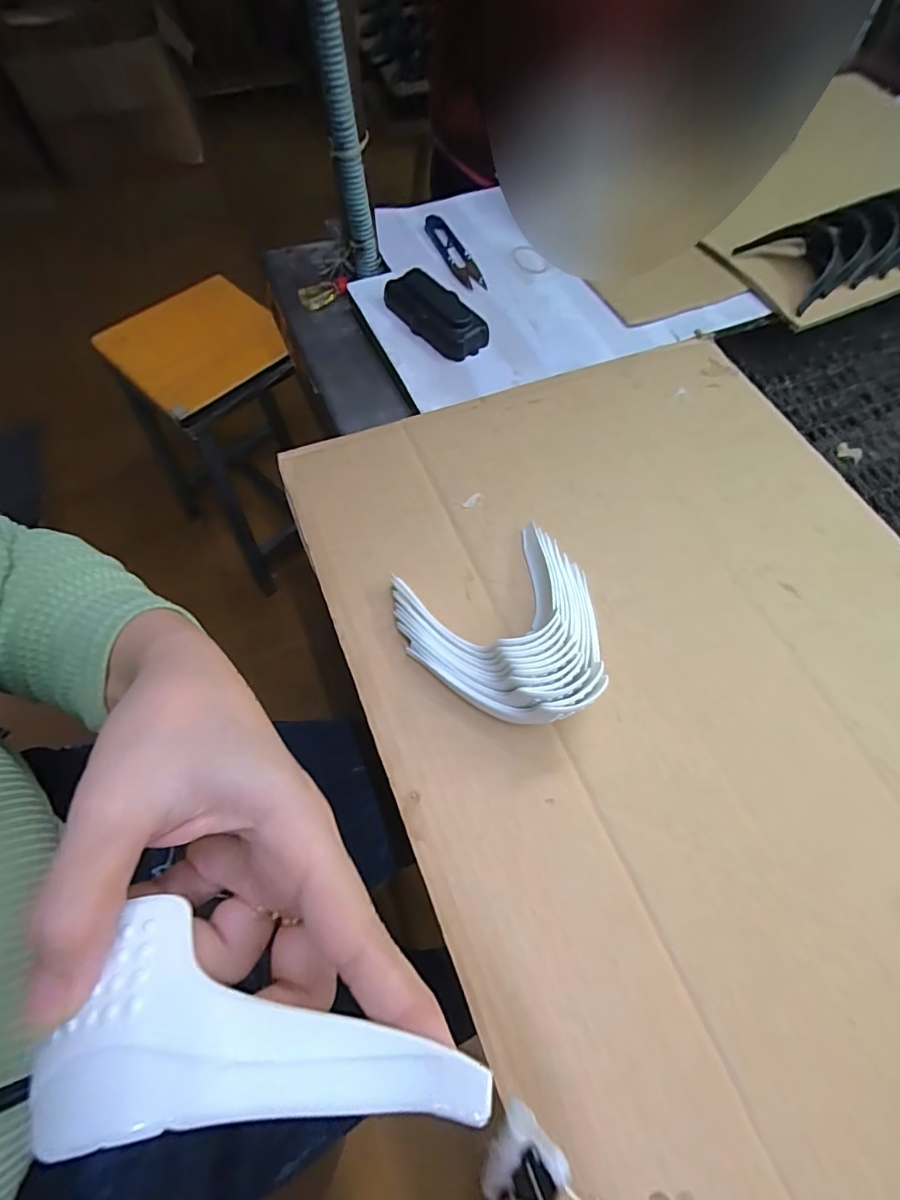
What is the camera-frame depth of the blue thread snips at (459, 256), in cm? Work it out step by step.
Edges: (433, 214), (483, 289)
Physical size across the view ≈ 9.4 cm
Size in pixels = √((483 − 433)² + (289 − 214)²) = 90 px
Focal length ≈ 520 px
Depth = focal length × physical size ÷ size in pixels = 520 × 9.4 ÷ 90 = 54.3 cm
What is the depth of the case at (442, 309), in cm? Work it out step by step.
Edges: (394, 278), (476, 355)
Physical size across the view ≈ 10.7 cm
Size in pixels = √((476 − 394)² + (355 − 278)²) = 112 px
Depth = focal length × physical size ÷ size in pixels = 520 × 10.7 ÷ 112 = 49.7 cm
